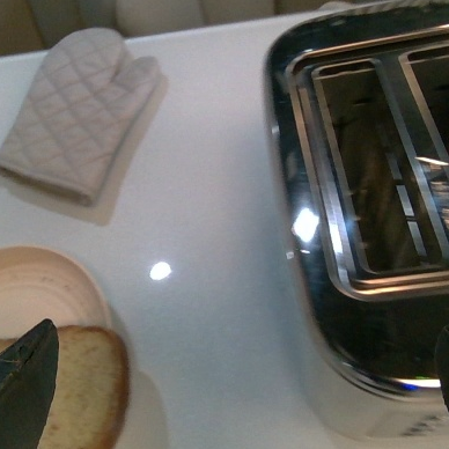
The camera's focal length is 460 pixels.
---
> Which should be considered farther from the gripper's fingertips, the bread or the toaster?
the bread
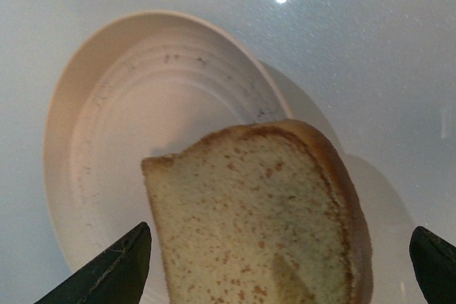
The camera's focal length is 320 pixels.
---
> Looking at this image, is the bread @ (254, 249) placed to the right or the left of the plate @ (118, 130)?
right
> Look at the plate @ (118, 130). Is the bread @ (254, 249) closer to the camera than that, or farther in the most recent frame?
closer
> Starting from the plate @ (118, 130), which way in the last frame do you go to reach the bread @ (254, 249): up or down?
down
